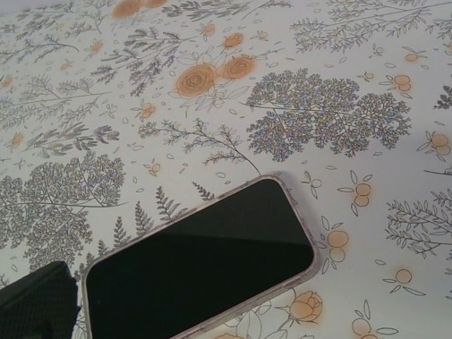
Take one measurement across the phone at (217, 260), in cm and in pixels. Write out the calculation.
Physical span ≈ 14.9 cm
Endpoints: (87, 327), (300, 219)
Span in pixels = √((300 − 87)² + (327 − 219)²) = 239 px
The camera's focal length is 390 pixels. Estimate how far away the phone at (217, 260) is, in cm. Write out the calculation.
Depth = focal length × physical span ÷ span in pixels = 390 × 14.9 ÷ 239 = 24.3 cm
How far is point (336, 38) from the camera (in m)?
0.334
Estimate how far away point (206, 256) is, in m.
0.244
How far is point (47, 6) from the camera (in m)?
0.520
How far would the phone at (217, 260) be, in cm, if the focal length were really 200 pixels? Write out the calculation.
Depth = focal length × physical span ÷ span in pixels = 200 × 14.9 ÷ 239 = 12.5 cm
